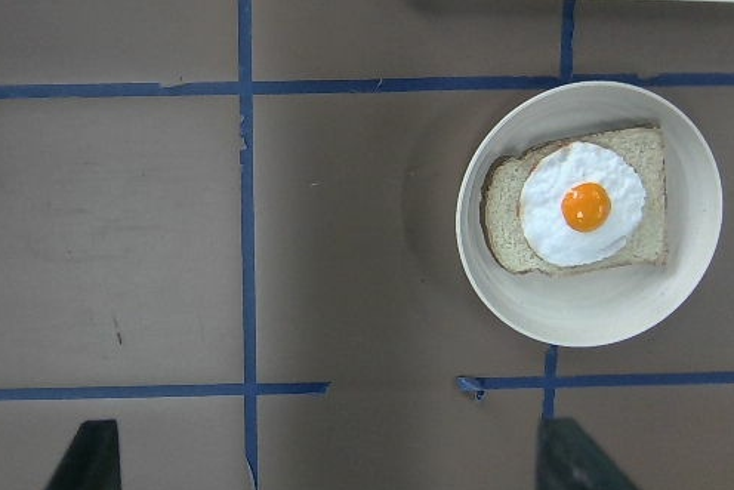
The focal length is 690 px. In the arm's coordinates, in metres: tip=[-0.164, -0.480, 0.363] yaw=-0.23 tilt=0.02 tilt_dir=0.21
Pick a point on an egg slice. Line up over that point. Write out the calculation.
Egg slice: at (582, 202)
Going straight down, the gripper lands at: (279, 216)
Gap right in the picture ≈ 0.220 m
Gap up in the picture ≈ 0.009 m
Picture right, in the arm's axes = (cos(yaw), sin(yaw)) = (cos(-0.23), sin(-0.23)) = (0.974, -0.228)
Picture up, in the arm's axes = (-sin(yaw), cos(yaw)) = (0.228, 0.974)
Move = gap right × picture right + gap up × picture up = 0.220 × (0.974, -0.228) + 0.009 × (0.228, 0.974) = (0.216, -0.041) m
New position = tip + move = (-0.164, -0.480) + (0.216, -0.041) = (0.052, -0.521) m
Distance to move = √(0.216² + (-0.041)²) = 0.220 m
Lined up before the move (within 0.02 m)? 0.220 ≥ 0.02, so no
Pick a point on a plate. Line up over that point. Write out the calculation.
Plate: at (601, 307)
Going straight down, the gripper lands at: (279, 216)
Gap right in the picture ≈ 0.249 m
Gap up in the picture ≈ -0.077 m
Picture right, in the arm's axes = (cos(yaw), sin(yaw)) = (cos(-0.23), sin(-0.23)) = (0.974, -0.228)
Picture up, in the arm's axes = (-sin(yaw), cos(yaw)) = (0.228, 0.974)
Move = gap right × picture right + gap up × picture up = 0.249 × (0.974, -0.228) + (-0.077) × (0.228, 0.974) = (0.225, -0.132) m
New position = tip + move = (-0.164, -0.480) + (0.225, -0.132) = (0.061, -0.612) m
Distance to move = √(0.225² + (-0.132)²) = 0.261 m
Lined up before the move (within 0.02 m)? 0.261 ≥ 0.02, so no
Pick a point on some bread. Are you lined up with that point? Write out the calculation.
Bread: at (638, 144)
Going straight down, the gripper lands at: (279, 216)
Gap right in the picture ≈ 0.265 m
Gap up in the picture ≈ 0.050 m
Picture right, in the arm's axes = (cos(yaw), sin(yaw)) = (cos(-0.23), sin(-0.23)) = (0.974, -0.228)
Picture up, in the arm's axes = (-sin(yaw), cos(yaw)) = (0.228, 0.974)
Move = gap right × picture right + gap up × picture up = 0.265 × (0.974, -0.228) + 0.050 × (0.228, 0.974) = (0.270, -0.012) m
New position = tip + move = (-0.164, -0.480) + (0.270, -0.012) = (0.106, -0.492) m
Distance to move = √(0.270² + (-0.012)²) = 0.270 m
Lined up (within 0.02 m)? 0.270 ≥ 0.02, so no
